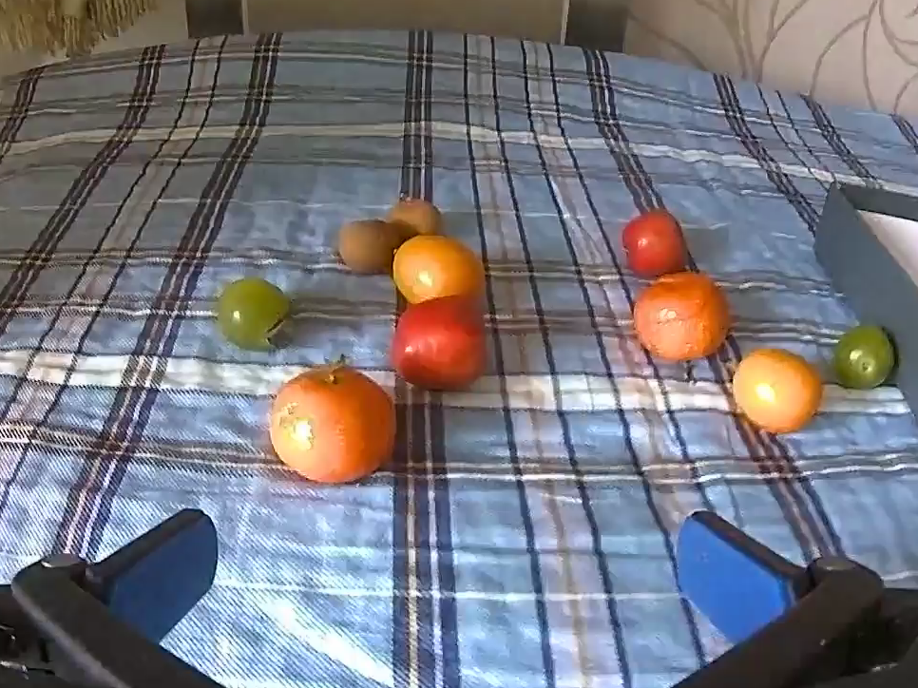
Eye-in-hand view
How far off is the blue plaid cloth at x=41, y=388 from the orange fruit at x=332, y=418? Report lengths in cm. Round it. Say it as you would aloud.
Thirteen centimetres
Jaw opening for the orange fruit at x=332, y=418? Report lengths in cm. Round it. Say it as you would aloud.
Four centimetres
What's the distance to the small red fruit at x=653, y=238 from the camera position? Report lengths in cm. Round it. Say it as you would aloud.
Thirty-one centimetres
